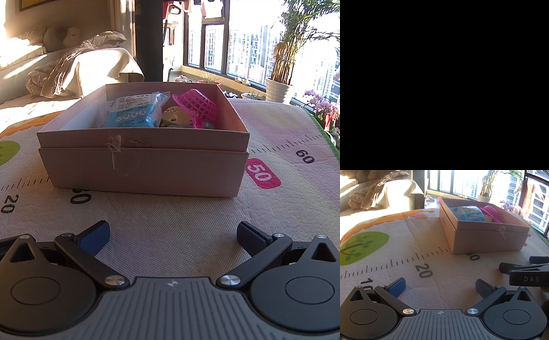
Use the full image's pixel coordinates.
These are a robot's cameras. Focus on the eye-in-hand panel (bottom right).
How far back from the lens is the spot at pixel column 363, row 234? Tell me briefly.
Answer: The spot at pixel column 363, row 234 sits about 9.7 inches away.
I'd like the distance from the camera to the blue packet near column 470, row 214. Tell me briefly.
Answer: Maybe 10.4 inches.
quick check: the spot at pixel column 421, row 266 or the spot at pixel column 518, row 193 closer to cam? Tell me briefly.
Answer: The nearer one is the spot at pixel column 421, row 266.
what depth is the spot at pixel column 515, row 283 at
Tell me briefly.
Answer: The depth is 4.5 inches.
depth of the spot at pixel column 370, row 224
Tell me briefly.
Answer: I'd say 11.8 inches.
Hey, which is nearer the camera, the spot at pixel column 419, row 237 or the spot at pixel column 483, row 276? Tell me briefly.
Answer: Closer: the spot at pixel column 483, row 276
